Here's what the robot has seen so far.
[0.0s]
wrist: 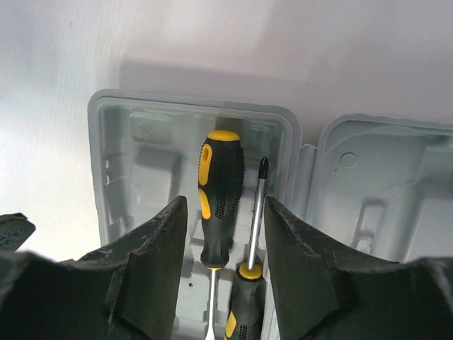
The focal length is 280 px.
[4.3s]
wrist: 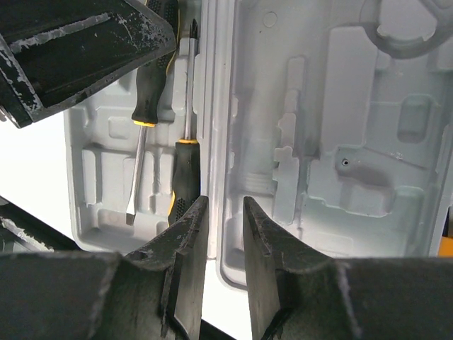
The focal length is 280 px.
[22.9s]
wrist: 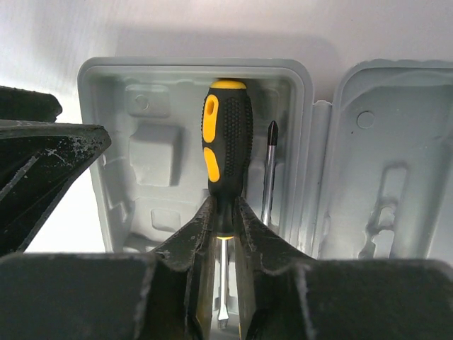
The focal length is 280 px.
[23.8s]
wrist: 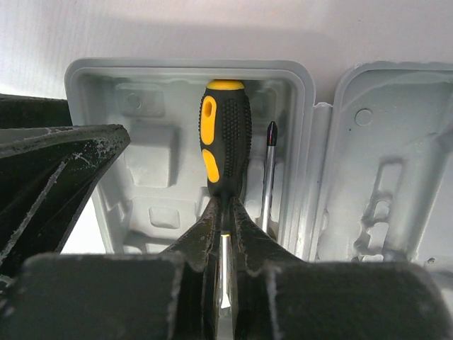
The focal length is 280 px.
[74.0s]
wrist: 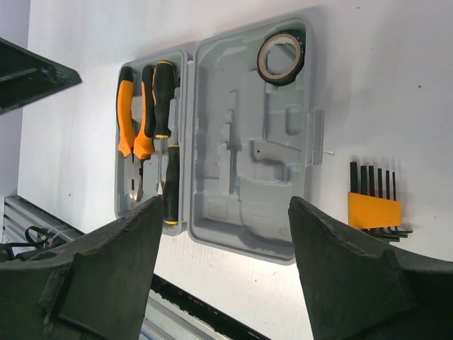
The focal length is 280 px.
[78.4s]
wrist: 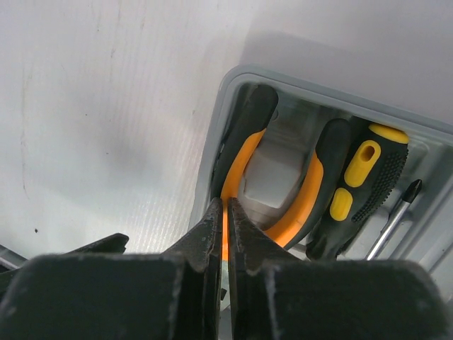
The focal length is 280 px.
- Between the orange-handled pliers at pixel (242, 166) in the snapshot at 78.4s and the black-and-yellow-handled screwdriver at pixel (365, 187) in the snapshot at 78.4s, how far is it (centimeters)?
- Approx. 6.0 cm
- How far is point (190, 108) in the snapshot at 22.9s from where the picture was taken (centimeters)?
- Approx. 15.6 cm
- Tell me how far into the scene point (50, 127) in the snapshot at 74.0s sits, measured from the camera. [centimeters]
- Approx. 51.5 cm
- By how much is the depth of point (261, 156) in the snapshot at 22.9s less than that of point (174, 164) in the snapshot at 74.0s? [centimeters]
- 14.6 cm
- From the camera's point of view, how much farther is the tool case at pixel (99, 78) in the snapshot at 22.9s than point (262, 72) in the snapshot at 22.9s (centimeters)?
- Approx. 2.2 cm
